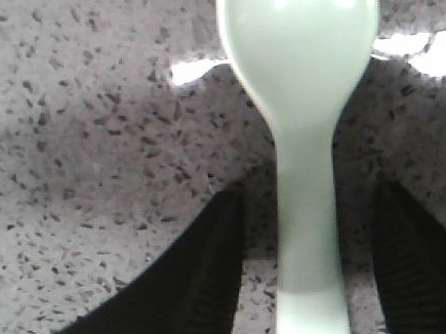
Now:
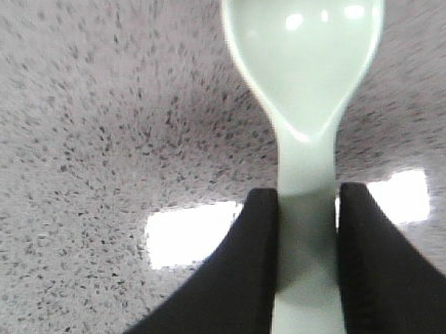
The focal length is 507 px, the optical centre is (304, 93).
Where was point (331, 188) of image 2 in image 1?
moved
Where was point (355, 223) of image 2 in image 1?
on the gripper
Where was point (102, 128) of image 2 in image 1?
[28, 90]
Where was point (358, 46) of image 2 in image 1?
moved
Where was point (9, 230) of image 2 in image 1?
out of view
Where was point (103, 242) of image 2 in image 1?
[56, 274]
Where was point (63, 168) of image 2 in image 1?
out of view
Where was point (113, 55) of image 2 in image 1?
out of view
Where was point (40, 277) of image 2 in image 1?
out of view
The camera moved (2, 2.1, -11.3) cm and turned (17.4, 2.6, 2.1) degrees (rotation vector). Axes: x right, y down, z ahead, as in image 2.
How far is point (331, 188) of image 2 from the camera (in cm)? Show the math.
Match in image 1: it moved, so can't triangulate
Depth ~ 12.5 cm
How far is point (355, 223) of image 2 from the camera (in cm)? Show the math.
Match in image 1: it moves with the camera, so can't triangulate
Depth ~ 9.7 cm
